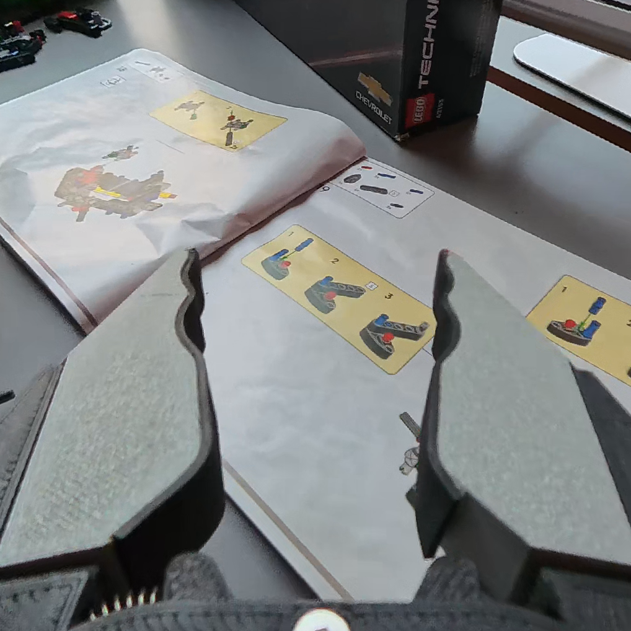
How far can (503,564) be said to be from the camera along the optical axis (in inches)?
2.59

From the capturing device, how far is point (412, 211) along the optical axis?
271 mm

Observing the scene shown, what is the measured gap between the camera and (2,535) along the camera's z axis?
65 millimetres

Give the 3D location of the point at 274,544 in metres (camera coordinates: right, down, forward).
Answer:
(-0.013, 0.075, 0.168)

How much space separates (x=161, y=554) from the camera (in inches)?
2.71

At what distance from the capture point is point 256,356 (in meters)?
0.22

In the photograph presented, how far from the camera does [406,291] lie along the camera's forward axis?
0.23 metres

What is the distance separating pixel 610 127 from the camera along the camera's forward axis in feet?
1.05

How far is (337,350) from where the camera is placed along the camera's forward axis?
0.706ft

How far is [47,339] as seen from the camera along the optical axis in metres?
0.23
